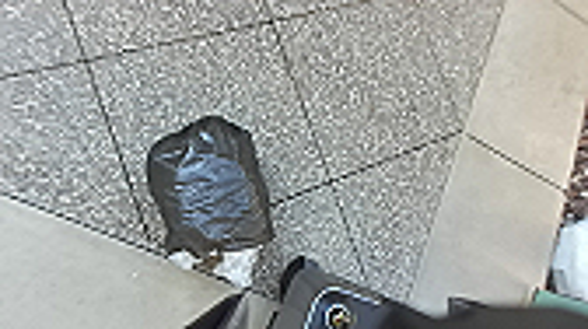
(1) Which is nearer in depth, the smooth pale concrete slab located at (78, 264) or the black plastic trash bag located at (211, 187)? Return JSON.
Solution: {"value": "black plastic trash bag"}
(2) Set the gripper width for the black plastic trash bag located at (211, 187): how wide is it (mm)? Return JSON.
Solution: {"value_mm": 232}
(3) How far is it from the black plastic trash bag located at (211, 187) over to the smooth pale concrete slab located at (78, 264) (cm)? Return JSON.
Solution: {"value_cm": 44.7}
